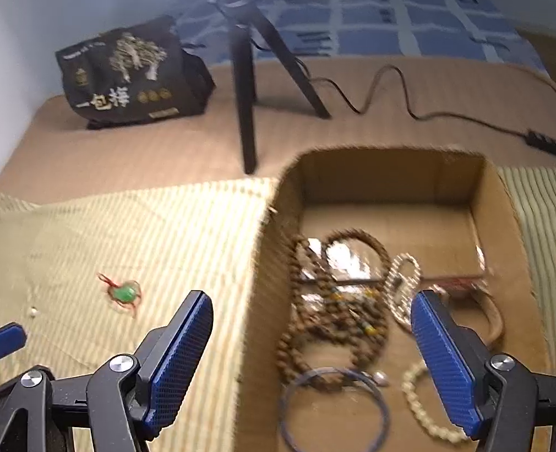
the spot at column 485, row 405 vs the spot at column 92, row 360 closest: The spot at column 485, row 405
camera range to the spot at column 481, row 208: 23.9 cm
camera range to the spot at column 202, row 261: 29.9 cm
